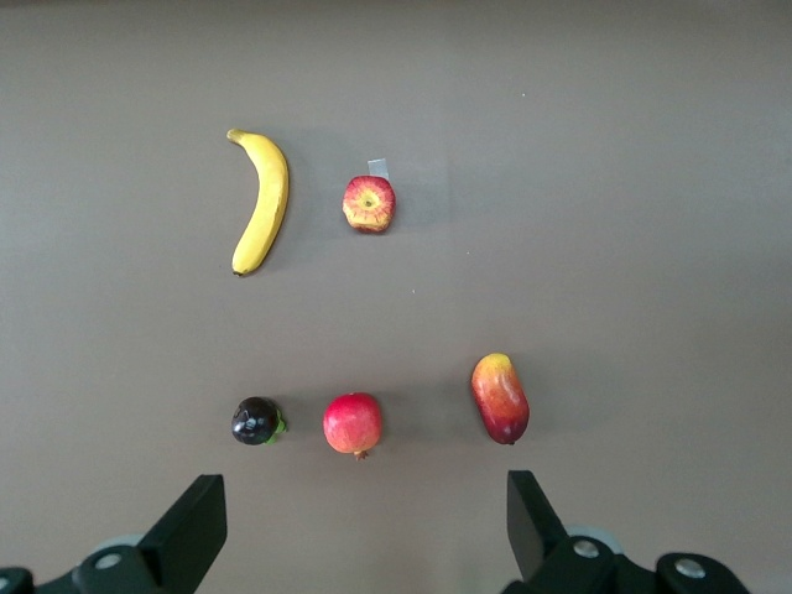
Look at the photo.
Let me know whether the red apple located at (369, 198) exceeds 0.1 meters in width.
nope
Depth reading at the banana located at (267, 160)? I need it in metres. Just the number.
0.613
